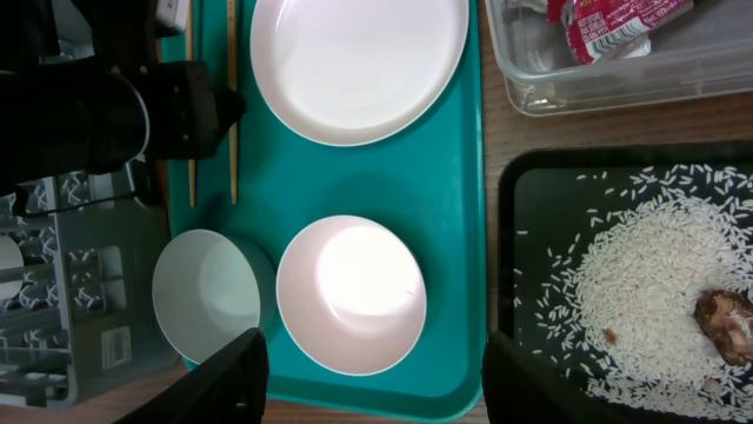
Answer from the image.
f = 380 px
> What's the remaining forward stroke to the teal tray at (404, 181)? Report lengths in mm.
222 mm.
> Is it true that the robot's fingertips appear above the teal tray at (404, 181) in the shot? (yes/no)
No.
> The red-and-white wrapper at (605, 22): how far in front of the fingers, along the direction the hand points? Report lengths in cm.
17.0 cm.
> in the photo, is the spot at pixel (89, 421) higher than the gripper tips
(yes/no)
No.
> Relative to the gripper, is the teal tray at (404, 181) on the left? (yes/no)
No.
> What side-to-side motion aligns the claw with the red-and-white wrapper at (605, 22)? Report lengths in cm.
13.2 cm right.
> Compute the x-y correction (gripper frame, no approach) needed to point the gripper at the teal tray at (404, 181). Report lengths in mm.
24 mm right / 37 mm down.
